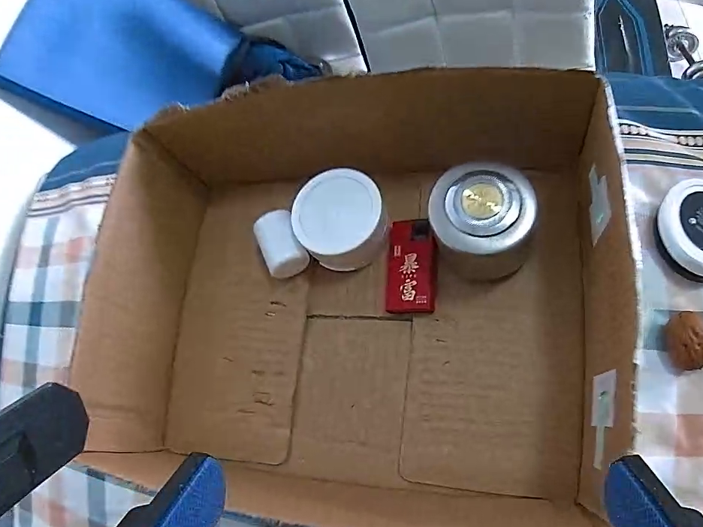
Prompt: Measured from the camera's view, what's the offset of the red box seen at (411, 275) from the white-lidded jar seen at (338, 217) in left/right, up/down and forward/back?
Response: 5.0 centimeters right / 4.0 centimeters down / 0.9 centimeters forward

Prompt: To get the white-lidded jar to the walnut, which way does it have to go in the frame: down or up?
Response: Down

Prompt: Relative to the red box seen at (411, 275), tell me if the cardboard box seen at (609, 266) is right or left in the image.
Response: Right

Prompt: If the robot picked up the walnut, which way would it have to carry it in the image to reach the small white cylinder, down or up?
Response: Up

Prompt: Left or right: which way does the white-lidded jar travel to reach the walnut in this shot?
Response: Right

Prompt: Is the red box seen at (411, 275) too wide for gripper fingers that max out at 1.9 centimeters? Answer yes or no.
Response: Yes

Prompt: To place the silver tin seen at (483, 205) at the horizontal centre of the image, should we move it left or right?
Response: Left

Prompt: To drag the walnut across to the silver tin seen at (483, 205), does it go up or down in the image?
Response: Up

